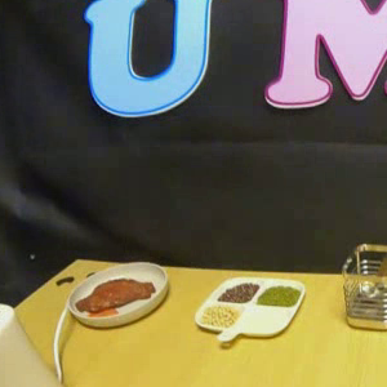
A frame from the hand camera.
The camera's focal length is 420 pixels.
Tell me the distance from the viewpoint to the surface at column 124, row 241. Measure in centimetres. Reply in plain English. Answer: Estimated at 99.5cm.
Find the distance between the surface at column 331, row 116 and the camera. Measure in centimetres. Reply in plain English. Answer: Around 70.6cm.
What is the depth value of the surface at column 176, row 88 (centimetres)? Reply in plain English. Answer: Estimated at 82.9cm.
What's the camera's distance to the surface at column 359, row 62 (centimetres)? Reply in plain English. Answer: Approximately 66.1cm.
